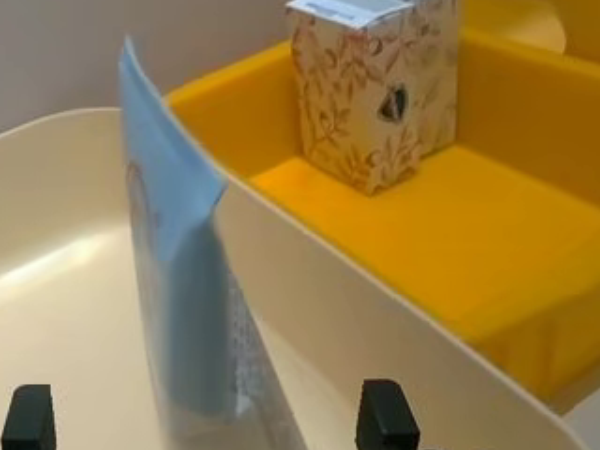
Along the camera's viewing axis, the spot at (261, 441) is 19.4 centimetres out.
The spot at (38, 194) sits 39.8 centimetres from the camera.
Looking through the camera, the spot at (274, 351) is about 33.0 centimetres away.
